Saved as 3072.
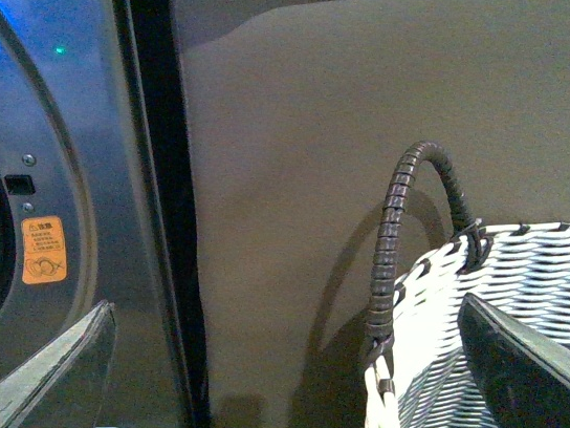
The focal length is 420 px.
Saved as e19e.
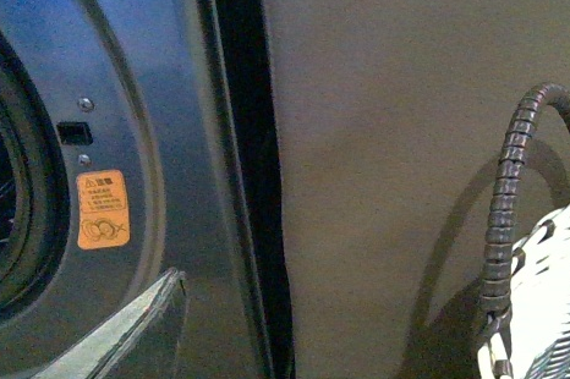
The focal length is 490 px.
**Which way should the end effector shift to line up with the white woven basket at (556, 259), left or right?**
right

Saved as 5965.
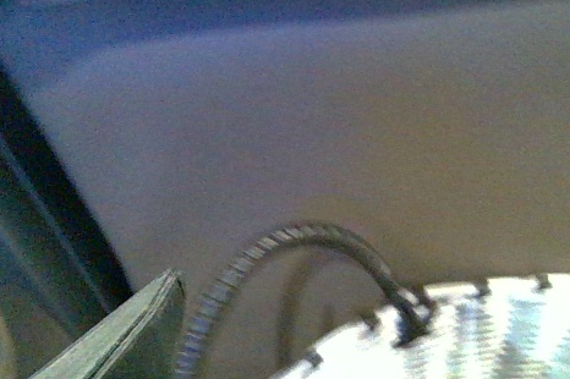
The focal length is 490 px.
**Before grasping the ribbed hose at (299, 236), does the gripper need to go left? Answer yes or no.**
yes

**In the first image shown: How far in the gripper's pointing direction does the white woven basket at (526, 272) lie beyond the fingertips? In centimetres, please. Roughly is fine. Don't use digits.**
nineteen centimetres

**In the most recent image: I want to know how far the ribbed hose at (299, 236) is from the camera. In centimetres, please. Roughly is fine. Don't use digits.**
twenty-three centimetres

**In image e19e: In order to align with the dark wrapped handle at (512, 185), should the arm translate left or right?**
right

